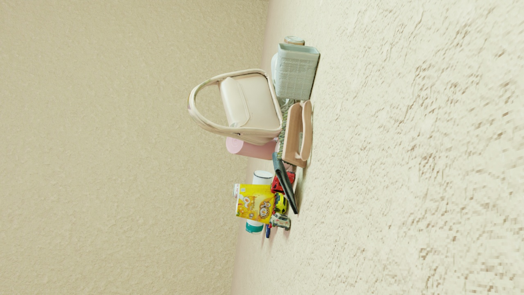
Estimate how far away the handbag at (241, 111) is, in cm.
93.7
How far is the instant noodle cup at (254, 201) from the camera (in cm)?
110.0
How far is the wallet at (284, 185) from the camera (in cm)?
83.6
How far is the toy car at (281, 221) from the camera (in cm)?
91.9
